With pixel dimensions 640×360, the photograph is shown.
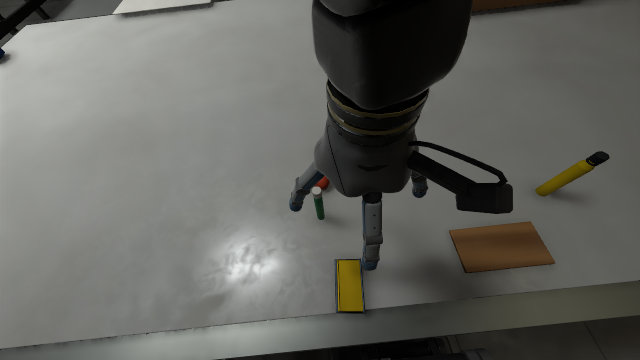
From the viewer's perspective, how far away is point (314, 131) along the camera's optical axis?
0.609 metres

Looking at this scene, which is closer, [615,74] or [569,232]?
[569,232]

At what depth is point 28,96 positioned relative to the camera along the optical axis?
0.777 metres

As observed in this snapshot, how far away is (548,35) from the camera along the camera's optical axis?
0.758 m

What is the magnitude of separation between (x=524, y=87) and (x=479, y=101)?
0.484ft

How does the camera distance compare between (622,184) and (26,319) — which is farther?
(622,184)

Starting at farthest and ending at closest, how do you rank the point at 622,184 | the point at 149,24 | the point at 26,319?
the point at 149,24
the point at 622,184
the point at 26,319

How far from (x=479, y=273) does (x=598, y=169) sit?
15.29 inches

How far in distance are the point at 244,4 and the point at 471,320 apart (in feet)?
4.472

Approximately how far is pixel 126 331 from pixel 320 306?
0.346m

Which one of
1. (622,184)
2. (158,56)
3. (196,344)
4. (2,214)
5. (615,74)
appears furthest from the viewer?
(158,56)

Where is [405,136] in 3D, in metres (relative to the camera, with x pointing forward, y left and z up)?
(0.138, -0.052, 0.027)

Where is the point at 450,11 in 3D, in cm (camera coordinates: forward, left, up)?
(9.0, -5.2, 6.7)

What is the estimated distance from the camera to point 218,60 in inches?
31.97

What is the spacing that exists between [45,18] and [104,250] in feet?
16.011

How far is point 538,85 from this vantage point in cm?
64.2

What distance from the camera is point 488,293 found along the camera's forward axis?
39.3cm

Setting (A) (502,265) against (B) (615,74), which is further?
(B) (615,74)

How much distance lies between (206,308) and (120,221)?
0.983 feet

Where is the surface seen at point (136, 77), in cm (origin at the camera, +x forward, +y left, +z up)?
(79.2, 64.4, 36.0)

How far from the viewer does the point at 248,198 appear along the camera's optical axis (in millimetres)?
519

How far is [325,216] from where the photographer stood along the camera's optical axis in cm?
48.4

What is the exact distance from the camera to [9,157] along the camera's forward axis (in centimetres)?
63.5
